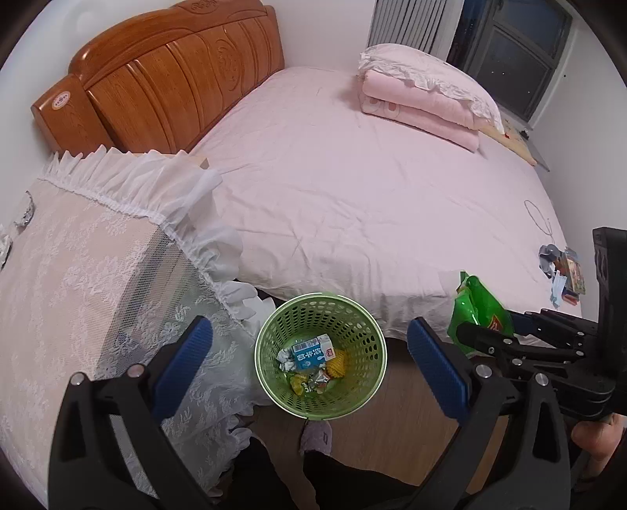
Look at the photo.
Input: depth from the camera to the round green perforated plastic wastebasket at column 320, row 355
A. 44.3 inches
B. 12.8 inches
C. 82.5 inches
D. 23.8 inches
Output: D. 23.8 inches
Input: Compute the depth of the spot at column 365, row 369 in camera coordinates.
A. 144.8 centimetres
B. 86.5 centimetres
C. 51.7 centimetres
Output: C. 51.7 centimetres
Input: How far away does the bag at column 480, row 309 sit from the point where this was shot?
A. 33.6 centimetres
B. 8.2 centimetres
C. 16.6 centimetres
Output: C. 16.6 centimetres
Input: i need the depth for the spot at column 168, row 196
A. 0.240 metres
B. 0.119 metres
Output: A. 0.240 metres
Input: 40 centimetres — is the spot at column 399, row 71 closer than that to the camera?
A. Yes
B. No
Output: B. No
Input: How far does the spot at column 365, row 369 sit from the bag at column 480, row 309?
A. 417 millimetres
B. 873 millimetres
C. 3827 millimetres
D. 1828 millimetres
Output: A. 417 millimetres
